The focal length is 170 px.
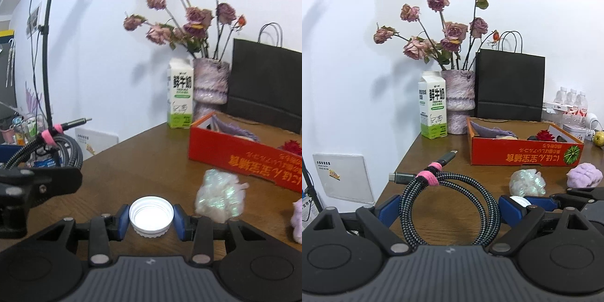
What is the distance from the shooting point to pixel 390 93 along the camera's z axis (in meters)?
0.703

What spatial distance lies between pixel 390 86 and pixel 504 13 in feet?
1.957

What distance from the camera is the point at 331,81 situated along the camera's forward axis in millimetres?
671

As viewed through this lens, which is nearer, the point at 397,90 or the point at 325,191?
the point at 397,90

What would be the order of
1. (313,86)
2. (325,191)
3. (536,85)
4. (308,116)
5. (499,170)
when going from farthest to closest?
(325,191) > (308,116) > (313,86) > (536,85) > (499,170)

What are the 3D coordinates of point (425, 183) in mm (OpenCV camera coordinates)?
(-24, 28, 151)

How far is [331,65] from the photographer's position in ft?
2.097

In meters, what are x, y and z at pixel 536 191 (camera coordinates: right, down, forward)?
(0.138, 0.066, 0.259)

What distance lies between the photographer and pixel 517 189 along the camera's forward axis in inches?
10.62

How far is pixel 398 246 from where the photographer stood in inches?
2.29

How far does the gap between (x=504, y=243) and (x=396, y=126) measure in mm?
767

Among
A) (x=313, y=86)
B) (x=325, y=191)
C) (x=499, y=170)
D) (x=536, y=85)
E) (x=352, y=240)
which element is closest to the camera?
(x=352, y=240)

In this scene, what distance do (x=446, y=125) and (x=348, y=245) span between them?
578 millimetres

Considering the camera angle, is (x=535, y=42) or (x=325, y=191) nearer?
(x=535, y=42)

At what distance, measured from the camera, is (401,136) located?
2.555ft

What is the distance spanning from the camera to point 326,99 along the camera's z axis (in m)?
0.707

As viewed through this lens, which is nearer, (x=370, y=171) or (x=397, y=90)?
(x=397, y=90)

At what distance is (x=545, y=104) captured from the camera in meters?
0.598

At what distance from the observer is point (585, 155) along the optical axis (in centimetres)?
48.5

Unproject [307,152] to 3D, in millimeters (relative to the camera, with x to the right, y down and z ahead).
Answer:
(-946, 6, 835)

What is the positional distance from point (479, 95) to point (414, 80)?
29.1 cm

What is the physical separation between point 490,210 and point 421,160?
33.0cm

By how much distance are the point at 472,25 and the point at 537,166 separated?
0.454 meters
